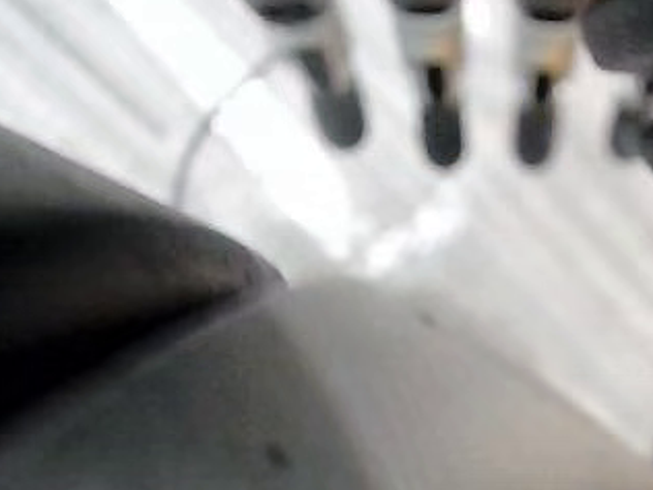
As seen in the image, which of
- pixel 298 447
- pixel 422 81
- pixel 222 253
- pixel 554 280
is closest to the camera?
pixel 298 447

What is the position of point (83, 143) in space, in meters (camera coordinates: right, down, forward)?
(-0.194, -0.082, 0.580)

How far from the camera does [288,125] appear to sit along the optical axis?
2.076 ft

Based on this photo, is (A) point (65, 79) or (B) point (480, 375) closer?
(B) point (480, 375)

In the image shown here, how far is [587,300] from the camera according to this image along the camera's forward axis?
2.281ft

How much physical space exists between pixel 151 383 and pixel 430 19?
0.09 meters

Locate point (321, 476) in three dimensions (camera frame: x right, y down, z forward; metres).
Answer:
(0.000, 0.016, 0.042)

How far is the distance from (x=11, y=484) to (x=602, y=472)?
0.05 metres

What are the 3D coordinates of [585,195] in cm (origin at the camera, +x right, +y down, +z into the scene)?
(31.1, -6.2, 71.4)

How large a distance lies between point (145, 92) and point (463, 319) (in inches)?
14.50

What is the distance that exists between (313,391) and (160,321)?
0.100 ft

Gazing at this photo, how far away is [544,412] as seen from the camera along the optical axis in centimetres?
6.8

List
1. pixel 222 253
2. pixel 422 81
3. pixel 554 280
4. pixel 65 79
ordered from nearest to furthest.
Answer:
pixel 222 253
pixel 422 81
pixel 65 79
pixel 554 280

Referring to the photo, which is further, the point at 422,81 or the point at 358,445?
the point at 422,81

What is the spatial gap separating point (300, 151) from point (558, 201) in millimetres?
304

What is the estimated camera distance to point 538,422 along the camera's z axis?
0.06 metres

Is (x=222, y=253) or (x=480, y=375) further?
(x=222, y=253)

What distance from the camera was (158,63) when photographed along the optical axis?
607mm

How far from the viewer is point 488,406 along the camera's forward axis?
62 millimetres

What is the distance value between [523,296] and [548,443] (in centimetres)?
64.6

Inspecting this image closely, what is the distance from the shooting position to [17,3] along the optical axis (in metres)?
0.58

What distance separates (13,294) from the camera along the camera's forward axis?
6.5 cm

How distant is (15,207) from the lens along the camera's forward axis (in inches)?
2.88
